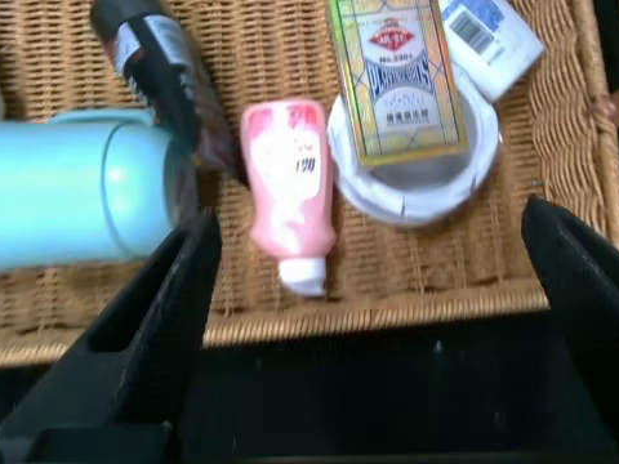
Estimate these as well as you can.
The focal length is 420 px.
the point at (324,203) camera range = 246 mm
depth of the point at (139,112) = 270 mm
the point at (110,112) depth estimate = 270 mm
the point at (246,62) depth value = 287 mm
est. distance the point at (463,21) to the point at (246,62) = 143 mm
camera range to the point at (542,96) = 257 mm
